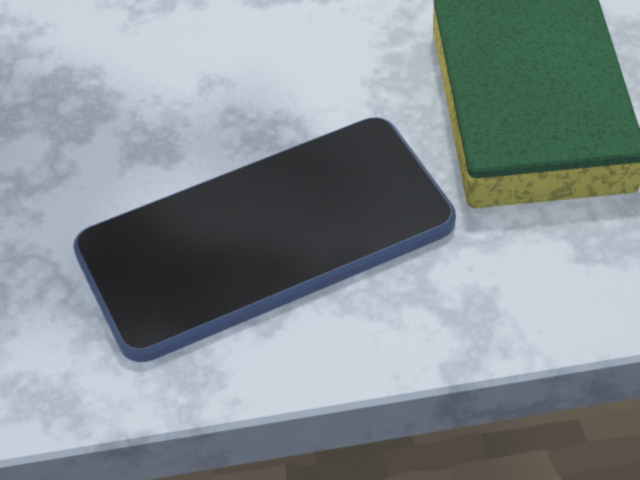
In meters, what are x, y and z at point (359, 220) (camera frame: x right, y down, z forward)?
(0.016, -0.008, 0.554)

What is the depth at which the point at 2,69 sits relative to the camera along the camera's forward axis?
2.080 ft

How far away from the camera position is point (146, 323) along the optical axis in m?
0.528

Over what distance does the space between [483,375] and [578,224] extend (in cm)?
8.4

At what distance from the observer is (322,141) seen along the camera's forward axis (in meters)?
0.583

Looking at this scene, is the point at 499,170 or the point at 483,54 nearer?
the point at 499,170

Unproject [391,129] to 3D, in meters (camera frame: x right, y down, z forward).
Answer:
(0.031, -0.047, 0.585)

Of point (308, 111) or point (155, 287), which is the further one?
point (308, 111)

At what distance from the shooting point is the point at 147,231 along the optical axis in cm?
55.7

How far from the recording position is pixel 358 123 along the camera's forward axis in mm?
589

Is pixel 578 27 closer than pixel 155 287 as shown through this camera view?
No

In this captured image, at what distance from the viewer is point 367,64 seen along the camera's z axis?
62.3cm

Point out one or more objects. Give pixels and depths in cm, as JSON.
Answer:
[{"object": "phone", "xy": [260, 237], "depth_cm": 55.2}]

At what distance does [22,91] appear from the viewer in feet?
2.047

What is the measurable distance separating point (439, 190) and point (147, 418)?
0.152 meters

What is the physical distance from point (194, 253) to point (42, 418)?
3.51 inches

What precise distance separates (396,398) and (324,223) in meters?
0.083

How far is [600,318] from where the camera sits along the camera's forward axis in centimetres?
52.8
